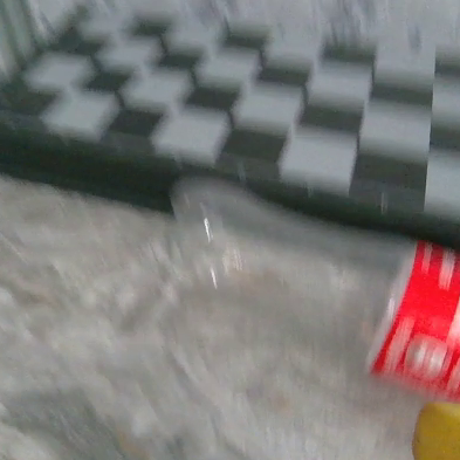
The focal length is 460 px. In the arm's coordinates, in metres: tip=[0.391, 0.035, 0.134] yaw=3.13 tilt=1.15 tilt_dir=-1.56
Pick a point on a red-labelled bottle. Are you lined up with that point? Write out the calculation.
Red-labelled bottle: at (452, 335)
Where the gripper would land if lowered vertically: below the image
Gap right in the image ~ 0.101 m
Gap up in the image ~ 0.059 m
Image right, in the arm's axes = (cos(yaw), sin(yaw)) = (cos(3.13), sin(3.13)) = (-1.000, 0.012)
Image up, in the arm's axes = (-sin(yaw), cos(yaw)) = (-0.012, -1.000)
Move = gap right * image right + gap up * image up = 0.101 * (-1.000, 0.012) + 0.059 * (-0.012, -1.000) = (-0.102, -0.058) m
Target = tip + move = (0.391, 0.035) + (-0.102, -0.058) = (0.289, -0.023) m
Distance to move = sqrt((-0.102)**2 + (-0.058)**2) = 0.117 m
Lined up (within 0.02 m)? 0.117 >= 0.02, so no
